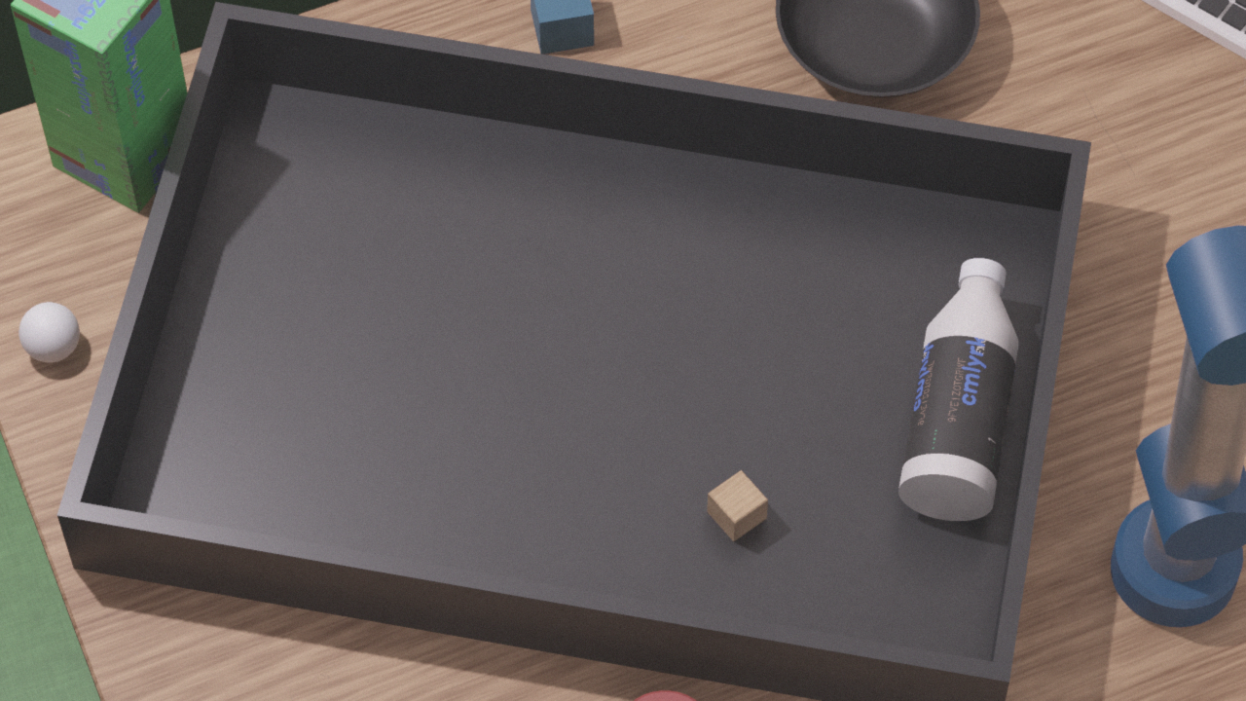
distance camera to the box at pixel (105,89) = 2.25 meters
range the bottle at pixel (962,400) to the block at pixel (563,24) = 0.41 meters
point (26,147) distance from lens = 2.40 meters
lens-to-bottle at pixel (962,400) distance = 2.23 meters
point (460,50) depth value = 2.35 meters
